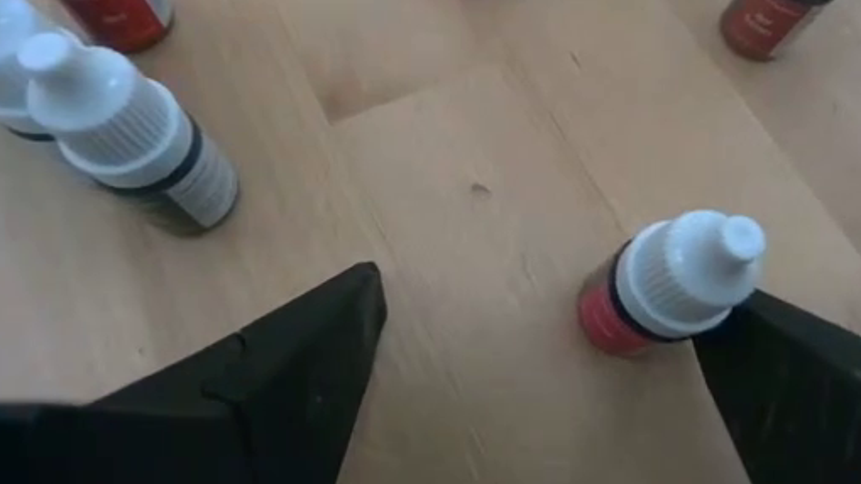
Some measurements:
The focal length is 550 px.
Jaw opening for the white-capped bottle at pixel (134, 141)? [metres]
The white-capped bottle at pixel (134, 141) has a width of 0.016m.
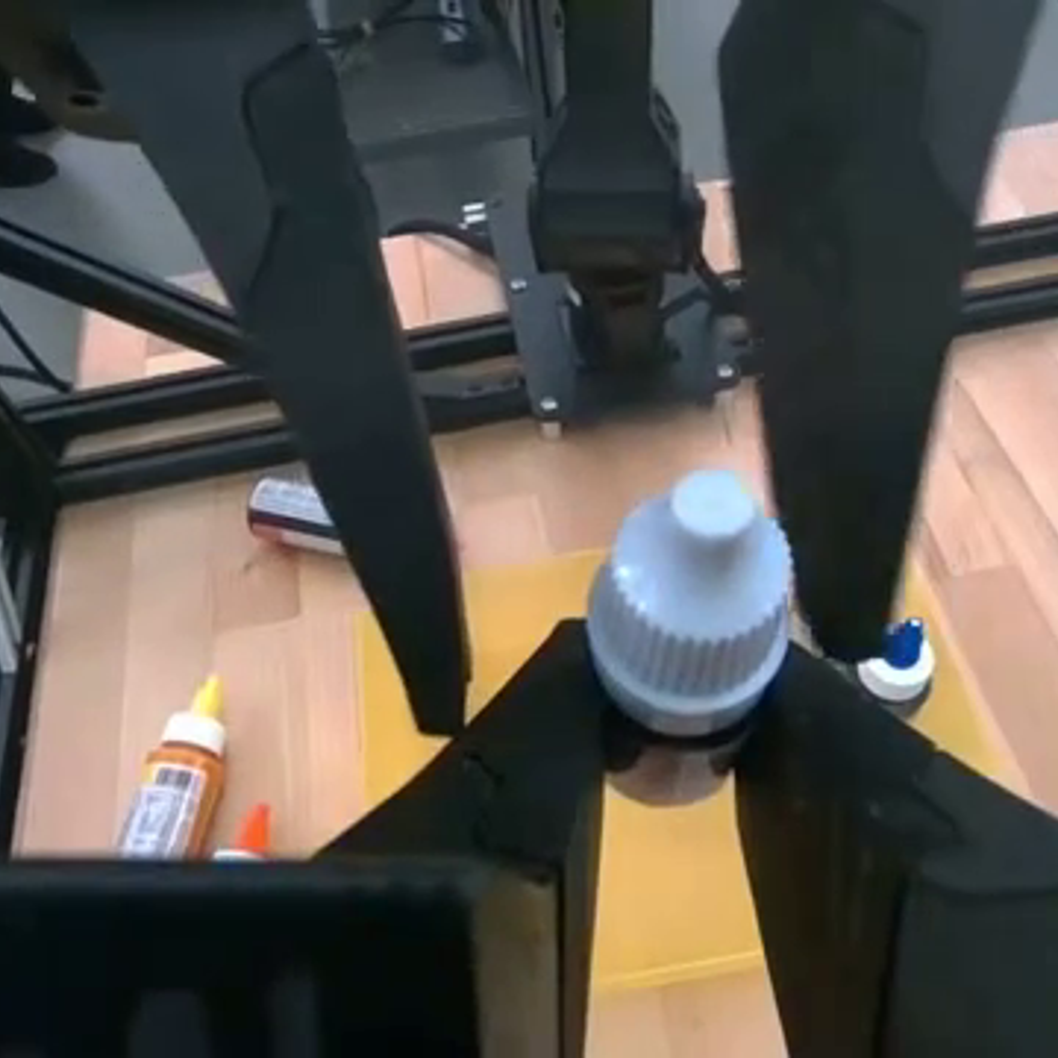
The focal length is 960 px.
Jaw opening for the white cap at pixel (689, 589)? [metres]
The white cap at pixel (689, 589) has a width of 0.017m.
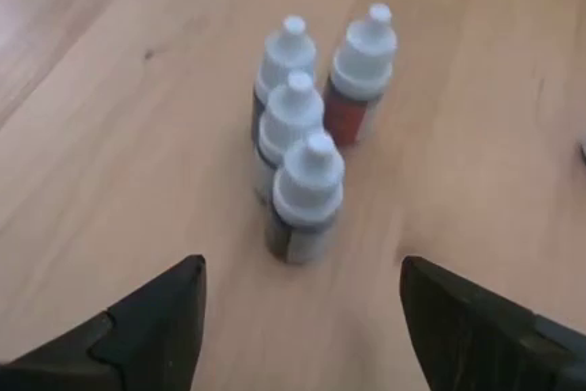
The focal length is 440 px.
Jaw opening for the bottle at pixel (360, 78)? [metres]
The bottle at pixel (360, 78) has a width of 0.017m.
